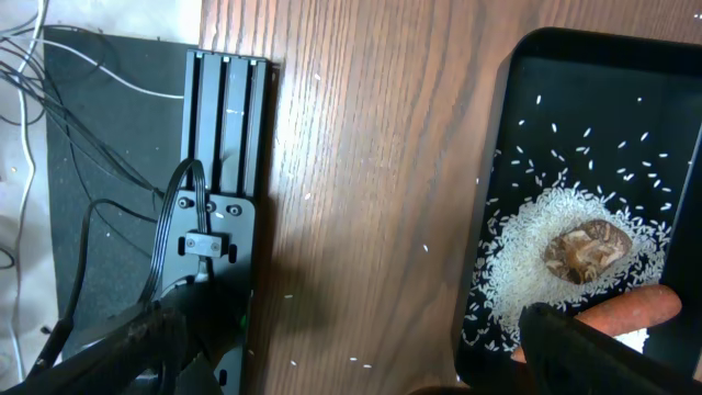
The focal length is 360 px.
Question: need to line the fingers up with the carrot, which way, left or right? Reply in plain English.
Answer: For alignment with the carrot, the direction of travel is right.

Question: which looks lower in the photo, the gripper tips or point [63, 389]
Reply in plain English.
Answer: In the photo, point [63, 389] appears lower than the gripper tips.

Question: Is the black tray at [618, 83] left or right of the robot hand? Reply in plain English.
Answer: To line up with the black tray, the gripper must shift right.

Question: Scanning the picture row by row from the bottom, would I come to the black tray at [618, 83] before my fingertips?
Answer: No.

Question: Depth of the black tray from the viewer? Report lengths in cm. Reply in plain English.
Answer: The black tray is at a depth of 27.1 centimeters.

